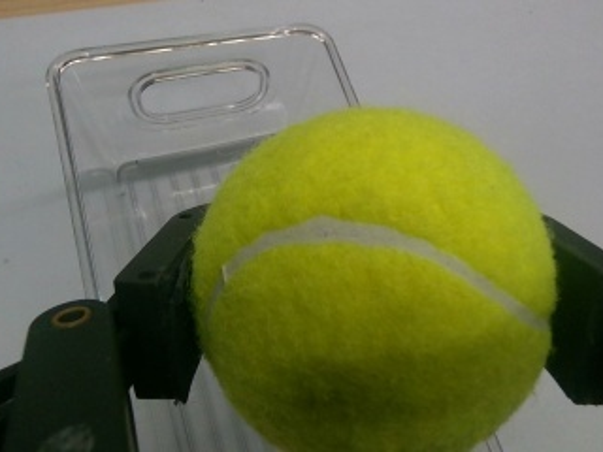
If I'm looking through this camera, how far away is the fuzzy yellow-green tennis ball @ (374, 283)?
Approximately 4.6 cm.
Distance of the surface at (23, 162) from the lens?
20.6 cm.
Estimate the distance from the camera to the surface at (121, 132).
It's about 19.1 cm away.
The surface at (245, 81) and the surface at (490, 74): which is further from the camera?
The surface at (490, 74) is further.
Given the surface at (31, 78) and the surface at (504, 87), return the one closer to the camera.
The closer one is the surface at (31, 78).
